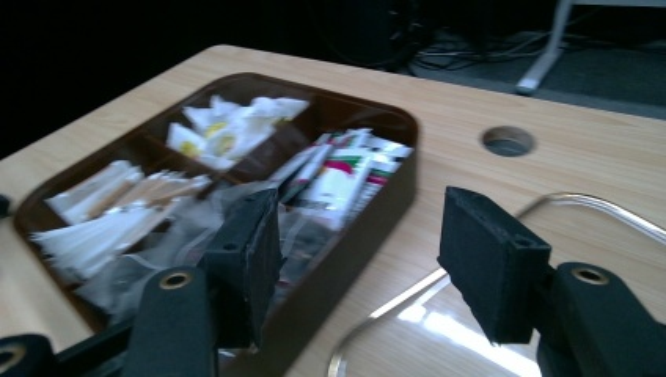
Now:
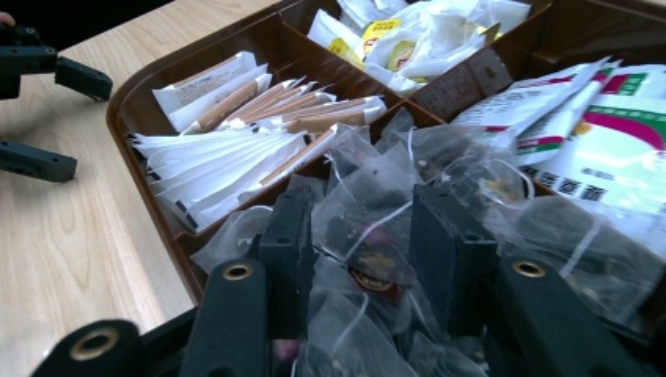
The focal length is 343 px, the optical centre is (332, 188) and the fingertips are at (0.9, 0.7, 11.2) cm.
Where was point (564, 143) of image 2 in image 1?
[312, 181]
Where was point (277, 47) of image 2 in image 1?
[147, 152]
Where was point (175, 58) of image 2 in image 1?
[67, 173]
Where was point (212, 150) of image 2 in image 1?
[95, 229]
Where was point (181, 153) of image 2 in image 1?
[72, 236]
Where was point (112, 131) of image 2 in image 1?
[16, 235]
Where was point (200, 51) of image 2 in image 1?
[88, 164]
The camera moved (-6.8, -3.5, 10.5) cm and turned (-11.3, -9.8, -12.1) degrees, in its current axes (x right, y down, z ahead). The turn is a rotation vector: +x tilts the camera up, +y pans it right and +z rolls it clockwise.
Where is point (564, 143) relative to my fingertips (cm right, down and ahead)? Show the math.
Same point in image 1: (312, 181)
Lens distortion: small
Corrected for the turn = (312, 181) rotated by (11.3, 9.8, 12.1) degrees = (380, 114)
Parallax in x = 380 - 564 = -184 px
Pixels from centre = 380 - 332 = 48 px
Depth = (focal length * move right - pixels from centre * move ahead) / parallax = (343 * (-6.8) - 48 * 10.5) / (-184) = (-2332.4 - 504) / (-184) = -2836.4 / (-184) = 15.4 cm
Right of the camera = (x - centre x) * depth / focal length = (564 - 332) * 15.4 / 343 = 10.4 cm
Down from the camera = (y - centre y) * depth / focal length = (143 - 188) * 15.4 / 343 = -2.0 cm
Offset = (right, down, depth) - fingertips = (10.4, -2.0, 15.4) - (0.9, 0.7, 11.2) = (9.5, -2.7, 4.2) cm
Would closing now pinch that exact spot? no
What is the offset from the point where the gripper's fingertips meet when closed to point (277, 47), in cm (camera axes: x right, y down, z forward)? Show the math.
Same point in image 1: (147, 152)
Lens distortion: small
Corrected for the turn = (147, 152) rotated by (11.3, 9.8, 12.1) degrees = (228, 55)
Parallax in x = 228 - 277 = -49 px
Pixels from centre = 228 - 332 = -104 px
Depth = (focal length * move right - pixels from centre * move ahead) / parallax = (343 * (-6.8) - (-104) * 10.5) / (-49) = (-2332.4 - (-1092)) / (-49) = -1240.4 / (-49) = 25.3 cm
Right of the camera = (x - centre x) * depth / focal length = (277 - 332) * 25.3 / 343 = -4.1 cm
Down from the camera = (y - centre y) * depth / focal length = (47 - 188) * 25.3 / 343 = -10.4 cm
Offset = (right, down, depth) - fingertips = (-4.1, -10.4, 25.3) - (0.9, 0.7, 11.2) = (-5.0, -11.1, 14.1) cm
Would closing now pinch that exact spot? no
